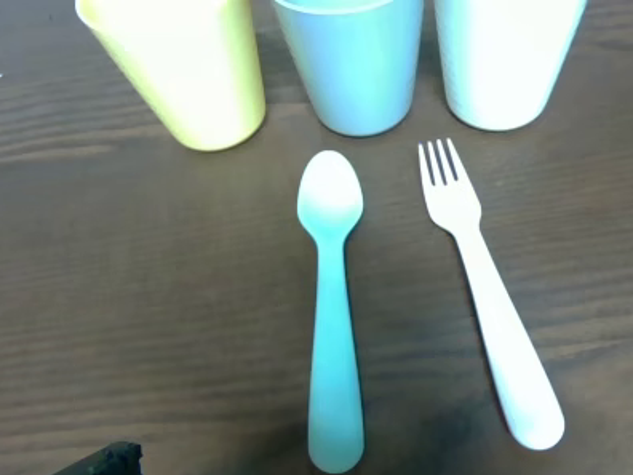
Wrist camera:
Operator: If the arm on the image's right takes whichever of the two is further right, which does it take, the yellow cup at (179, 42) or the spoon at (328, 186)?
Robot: the spoon
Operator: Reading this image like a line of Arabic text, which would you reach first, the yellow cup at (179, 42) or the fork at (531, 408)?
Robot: the fork
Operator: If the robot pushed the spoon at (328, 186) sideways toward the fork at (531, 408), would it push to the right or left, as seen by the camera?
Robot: right
